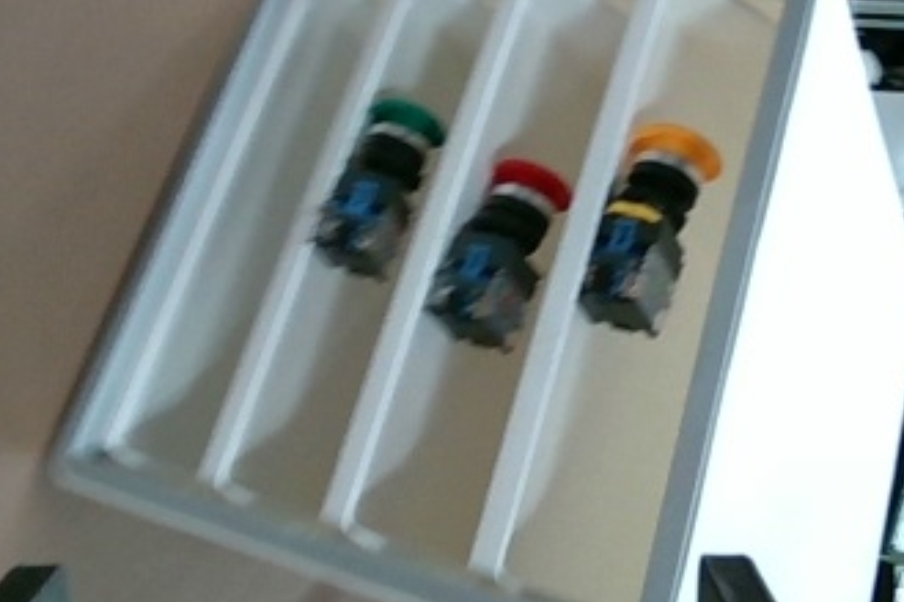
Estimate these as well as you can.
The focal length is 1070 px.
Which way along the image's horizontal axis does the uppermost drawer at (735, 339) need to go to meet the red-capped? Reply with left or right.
Left
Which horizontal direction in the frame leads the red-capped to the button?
Right
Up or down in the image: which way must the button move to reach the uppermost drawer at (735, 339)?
Down
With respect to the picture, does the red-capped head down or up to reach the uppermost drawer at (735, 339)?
Down
